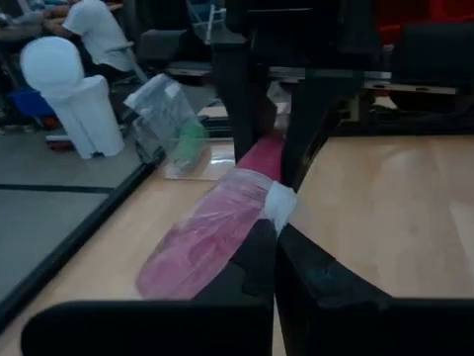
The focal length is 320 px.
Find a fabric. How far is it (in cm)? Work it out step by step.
Location: (91, 23)
Opposite edges: (87, 50), (117, 23)
Apparent span = sqrt((117 - 87)**2 + (50 - 23)**2) = 40 px
Physical span ~ 31.6 cm
Distance from the camera = focal length * physical span / apparent span = 320 * 31.6 / 40 = 252.8 cm
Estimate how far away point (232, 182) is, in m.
0.147
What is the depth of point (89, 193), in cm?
214.2
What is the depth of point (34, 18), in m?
2.863
